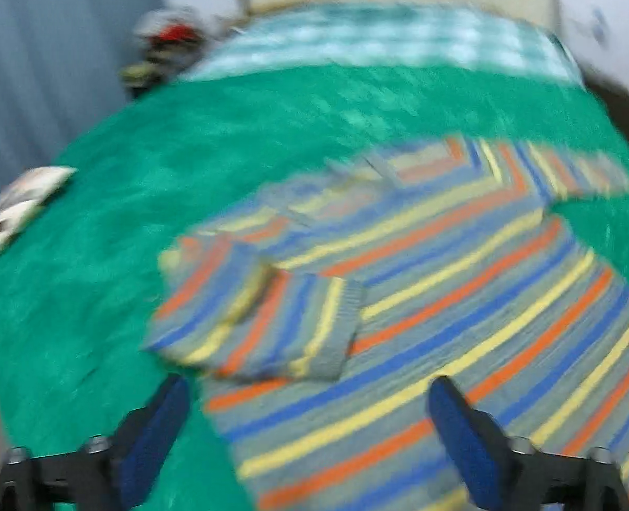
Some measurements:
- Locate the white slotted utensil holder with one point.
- I don't see the white slotted utensil holder anywhere in the frame.
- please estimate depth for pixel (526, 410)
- 6.3 inches
